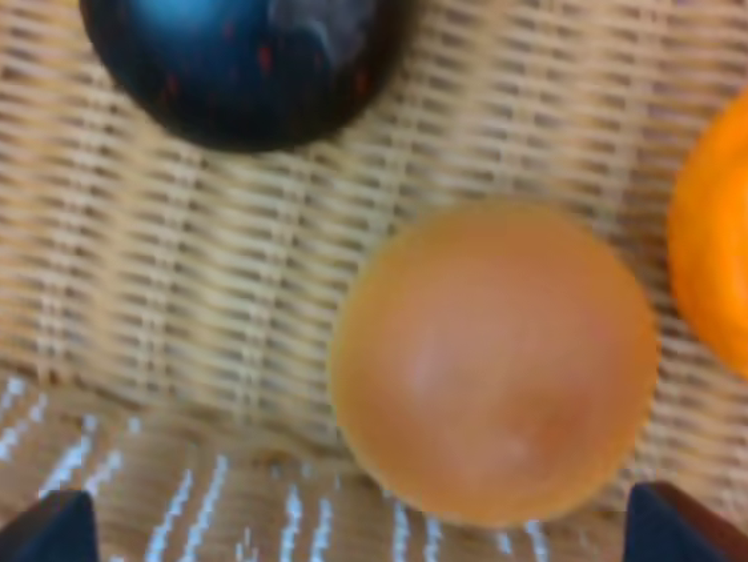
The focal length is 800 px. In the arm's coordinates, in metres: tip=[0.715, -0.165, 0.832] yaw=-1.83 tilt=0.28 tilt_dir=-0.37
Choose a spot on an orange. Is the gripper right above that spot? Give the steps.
Orange: pixel (723, 255)
Spot straight below the gripper: (343, 410)
Gap right in the image ≈ 0.067 m
Gap up in the image ≈ 0.040 m
Image right, in the arm's axes = (cos(yaw), sin(yaw)) = (cos(-1.83), sin(-1.83)) = (-0.256, -0.967)
Image up, in the arm's axes = (-sin(yaw), cos(yaw)) = (0.967, -0.256)
Move = gap right · image right + gap up · image up = 0.067 · (-0.256, -0.967) + 0.040 · (0.967, -0.256) = (0.022, -0.075) m
Target = tip + move = (0.715, -0.165) + (0.022, -0.075) = (0.737, -0.240) m
Length of the move = √(0.022² + (-0.075)²) = 0.078 m
Lined up (within 0.02 m)? 0.078 ≥ 0.02, so no
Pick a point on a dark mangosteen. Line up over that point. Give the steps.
Dark mangosteen: pixel (245, 68)
Spot straight below the gripper: (343, 410)
Gap right in the image ≈ -0.018 m
Gap up in the image ≈ 0.073 m
Image right, in the arm's axes = (cos(yaw), sin(yaw)) = (cos(-1.83), sin(-1.83)) = (-0.256, -0.967)
Image up, in the arm's axes = (-sin(yaw), cos(yaw)) = (0.967, -0.256)
Move = gap right · image right + gap up · image up = -0.018 · (-0.256, -0.967) + 0.073 · (0.967, -0.256) = (0.075, -0.001) m
Target = tip + move = (0.715, -0.165) + (0.075, -0.001) = (0.790, -0.166) m
Length of the move = √(0.075² + (-0.001)²) = 0.075 m
Lined up before the move (within 0.02 m)? 0.075 ≥ 0.02, so no
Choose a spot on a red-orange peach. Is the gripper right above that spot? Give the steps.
Red-orange peach: pixel (497, 361)
Spot straight below the gripper: (343, 410)
Gap right in the image ≈ 0.027 m
Gap up in the image ≈ 0.021 m
Image right, in the arm's axes = (cos(yaw), sin(yaw)) = (cos(-1.83), sin(-1.83)) = (-0.256, -0.967)
Image up, in the arm's axes = (-sin(yaw), cos(yaw)) = (0.967, -0.256)
Move = gap right · image right + gap up · image up = 0.027 · (-0.256, -0.967) + 0.021 · (0.967, -0.256) = (0.013, -0.031) m
Target = tip + move = (0.715, -0.165) + (0.013, -0.031) = (0.728, -0.196) m
Length of the move = √(0.013² + (-0.031)²) = 0.034 m
Lined up (within 0.02 m)? 0.034 ≥ 0.02, so no
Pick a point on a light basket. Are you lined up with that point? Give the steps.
Light basket: pixel (112, 267)
Spot straight below the gripper: (343, 410)
Gap right in the image ≈ -0.056 m
Gap up in the image ≈ 0.037 m
Image right, in the arm's axes = (cos(yaw), sin(yaw)) = (cos(-1.83), sin(-1.83)) = (-0.256, -0.967)
Image up, in the arm's axes = (-sin(yaw), cos(yaw)) = (0.967, -0.256)
Move = gap right · image right + gap up · image up = -0.056 · (-0.256, -0.967) + 0.037 · (0.967, -0.256) = (0.050, 0.045) m
Target = tip + move = (0.715, -0.165) + (0.050, 0.045) = (0.765, -0.120) m
Length of the move = √(0.050² + 0.045²) = 0.067 m
Lined up (within 0.02 m)? 0.067 ≥ 0.02, so no
